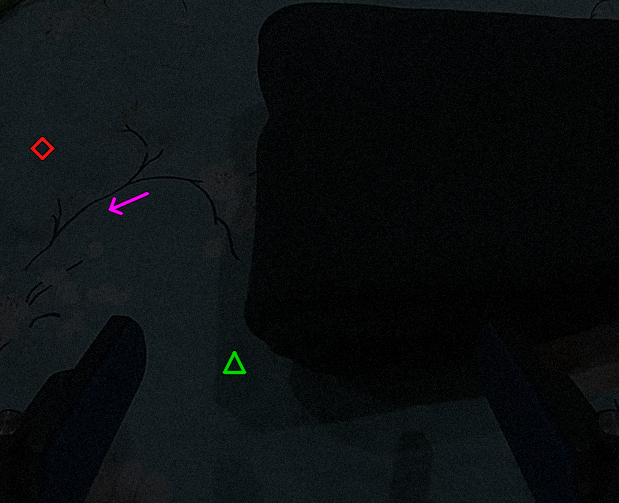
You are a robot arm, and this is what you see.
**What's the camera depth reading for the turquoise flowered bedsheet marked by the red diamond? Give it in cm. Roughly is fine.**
About 24 cm.

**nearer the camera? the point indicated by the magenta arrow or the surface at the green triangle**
The surface at the green triangle sits closer.

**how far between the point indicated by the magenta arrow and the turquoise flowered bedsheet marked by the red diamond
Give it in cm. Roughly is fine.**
Best guess: 7 cm.

